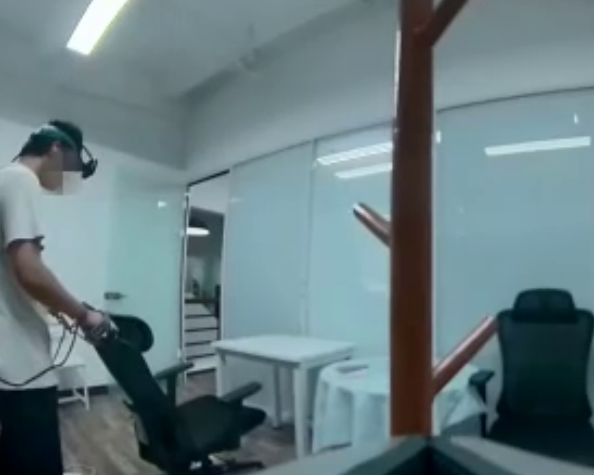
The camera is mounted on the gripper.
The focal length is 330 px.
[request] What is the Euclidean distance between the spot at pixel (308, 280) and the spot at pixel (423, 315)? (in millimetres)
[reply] Approximately 2463 mm.
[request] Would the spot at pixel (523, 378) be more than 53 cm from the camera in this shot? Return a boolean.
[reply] True
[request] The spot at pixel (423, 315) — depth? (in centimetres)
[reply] Approximately 21 cm.
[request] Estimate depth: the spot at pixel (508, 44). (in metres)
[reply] Approximately 1.85 m.
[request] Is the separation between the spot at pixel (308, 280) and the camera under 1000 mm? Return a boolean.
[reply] False
